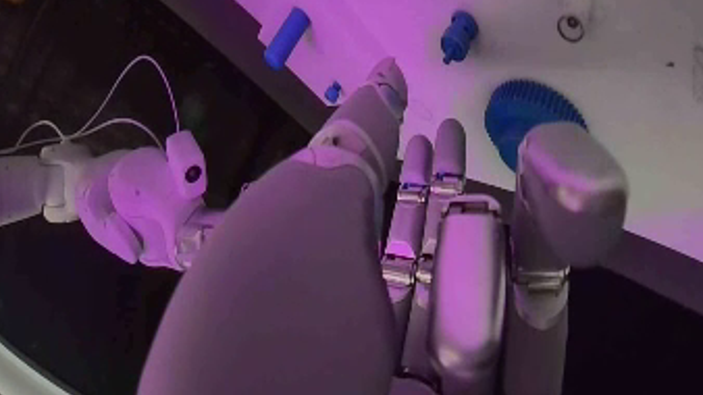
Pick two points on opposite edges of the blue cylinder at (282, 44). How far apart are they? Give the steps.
Physical size ≈ 3.8 cm
Endpoints: (269, 65), (303, 13)
Size in the image = sqrt((303 - 269)^2 + (65 - 13)^2) = 62 px
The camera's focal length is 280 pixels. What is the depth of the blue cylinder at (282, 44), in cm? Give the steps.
Distance = focal length * physical size / size in the image = 280 * 3.8 / 62 = 17.2 cm
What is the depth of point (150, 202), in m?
0.270
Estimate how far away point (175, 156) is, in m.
0.263
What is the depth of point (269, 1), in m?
0.219
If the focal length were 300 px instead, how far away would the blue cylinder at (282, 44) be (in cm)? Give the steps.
Distance = focal length * physical size / size in the image = 300 * 3.8 / 62 = 18.4 cm
